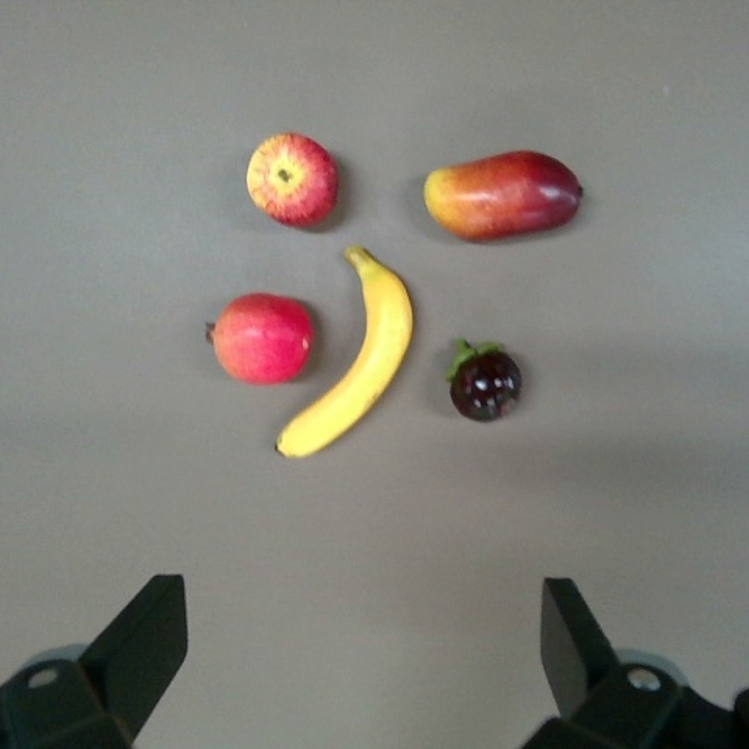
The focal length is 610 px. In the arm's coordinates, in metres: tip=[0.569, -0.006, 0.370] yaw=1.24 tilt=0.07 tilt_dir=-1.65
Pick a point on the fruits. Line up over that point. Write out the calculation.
Fruits: pixel (330, 417)
Spot straight below the gripper: (418, 405)
Offset right in the picture ~ -0.073 m
Offset up in the picture ~ -0.004 m
Picture right, in the arm's axes = (cos(yaw), sin(yaw)) = (cos(1.24), sin(1.24)) = (0.325, 0.946)
Picture up, in the arm's axes = (-sin(yaw), cos(yaw)) = (-0.946, 0.325)
Move = offset right * picture right + offset up * picture up = -0.073 * (0.325, 0.946) + (-0.004) * (-0.946, 0.325) = (-0.020, -0.070) m
Target = tip + move = (0.569, -0.006) + (-0.020, -0.070) = (0.549, -0.076) m
Length of the move = sqrt((-0.020)**2 + (-0.070)**2) = 0.073 m
Lined up already (within 0.02 m)? 0.073 >= 0.02, so no
